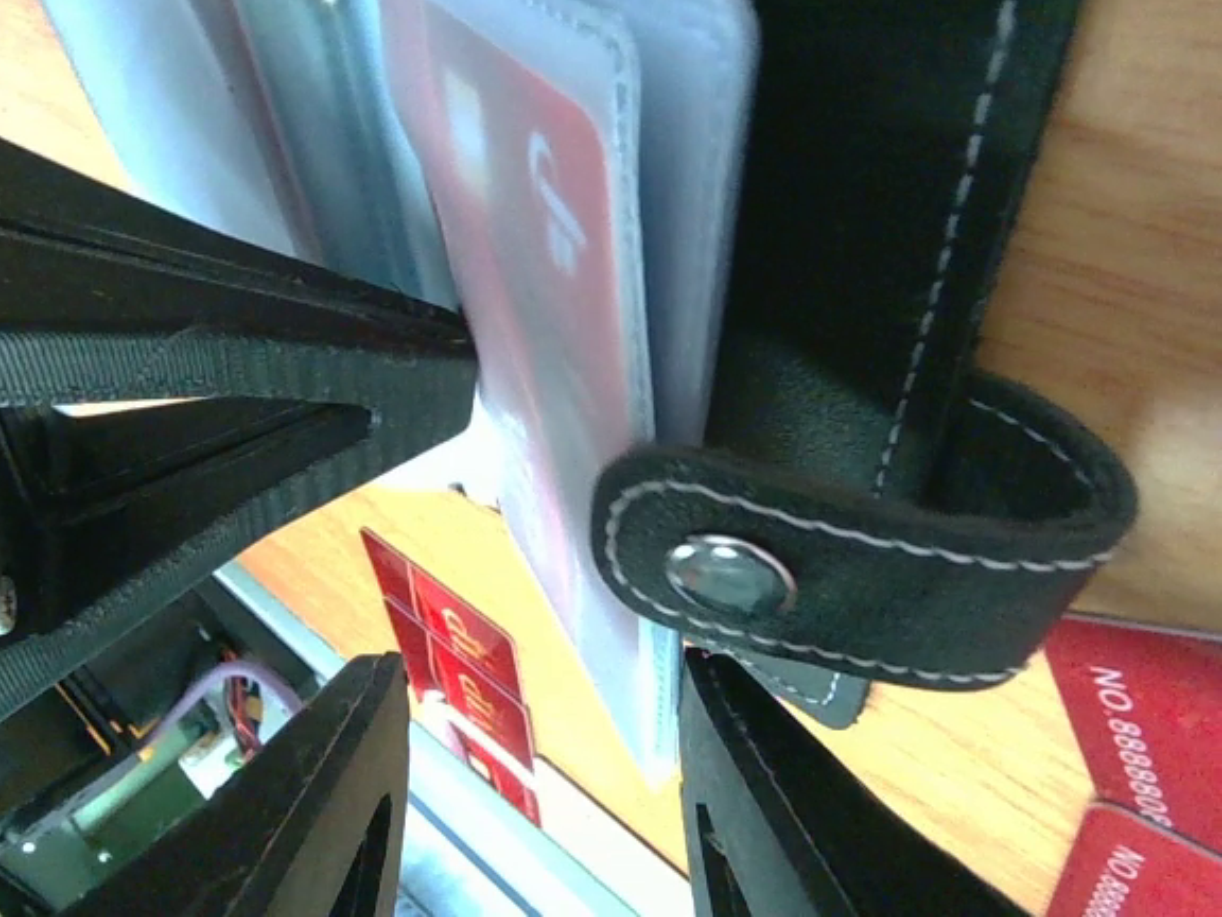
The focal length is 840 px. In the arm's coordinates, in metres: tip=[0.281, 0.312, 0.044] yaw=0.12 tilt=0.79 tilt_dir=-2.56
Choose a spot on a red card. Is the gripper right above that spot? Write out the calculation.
Red card: at (1129, 869)
Going straight down, the gripper lands at: (596, 641)
Offset right in the image ≈ 0.058 m
Offset up in the image ≈ -0.012 m
Image right, in the arm's axes = (cos(yaw), sin(yaw)) = (cos(0.12), sin(0.12)) = (0.993, 0.120)
Image up, in the arm's axes = (-sin(yaw), cos(yaw)) = (-0.120, 0.993)
Move = offset right × image right + offset up × image up = 0.058 × (0.993, 0.120) + (-0.012) × (-0.120, 0.993) = (0.059, -0.005) m
New position = tip + move = (0.281, 0.312) + (0.059, -0.005) = (0.340, 0.307) m
Length of the move = √(0.059² + (-0.005)²) = 0.059 m
Lined up (within 0.02 m)? 0.059 ≥ 0.02, so no
